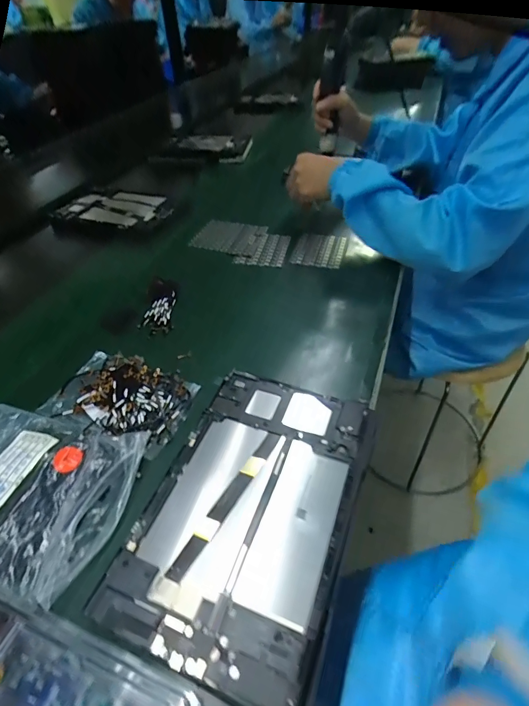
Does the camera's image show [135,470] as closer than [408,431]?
Yes

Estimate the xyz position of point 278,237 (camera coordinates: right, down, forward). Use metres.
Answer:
(0.023, -0.198, 0.665)

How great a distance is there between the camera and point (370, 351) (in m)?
0.478

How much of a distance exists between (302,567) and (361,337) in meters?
0.300

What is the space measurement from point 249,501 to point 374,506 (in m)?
0.876

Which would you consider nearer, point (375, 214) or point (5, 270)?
point (375, 214)

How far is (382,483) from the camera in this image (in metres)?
1.098

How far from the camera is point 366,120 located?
2.495 feet

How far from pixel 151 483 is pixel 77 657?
121 millimetres

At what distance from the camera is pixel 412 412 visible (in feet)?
4.339

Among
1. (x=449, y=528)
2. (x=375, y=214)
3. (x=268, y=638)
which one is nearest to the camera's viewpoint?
(x=268, y=638)

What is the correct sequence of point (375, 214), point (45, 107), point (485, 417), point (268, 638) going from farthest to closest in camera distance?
point (45, 107)
point (485, 417)
point (375, 214)
point (268, 638)

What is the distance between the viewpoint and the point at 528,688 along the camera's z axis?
0.626 ft

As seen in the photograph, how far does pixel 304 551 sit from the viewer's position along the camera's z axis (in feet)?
0.926

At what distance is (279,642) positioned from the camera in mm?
243

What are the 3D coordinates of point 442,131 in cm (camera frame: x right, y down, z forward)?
(36.2, -45.1, 78.6)

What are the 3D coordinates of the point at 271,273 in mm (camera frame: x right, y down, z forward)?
(10, -119, 580)

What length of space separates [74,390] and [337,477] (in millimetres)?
301

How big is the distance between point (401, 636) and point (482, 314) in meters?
0.558

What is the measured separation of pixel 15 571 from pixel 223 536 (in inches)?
6.33

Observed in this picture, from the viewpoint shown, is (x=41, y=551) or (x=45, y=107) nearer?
(x=41, y=551)

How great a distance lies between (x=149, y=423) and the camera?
39.2 cm

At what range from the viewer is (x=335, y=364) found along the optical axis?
45.2cm
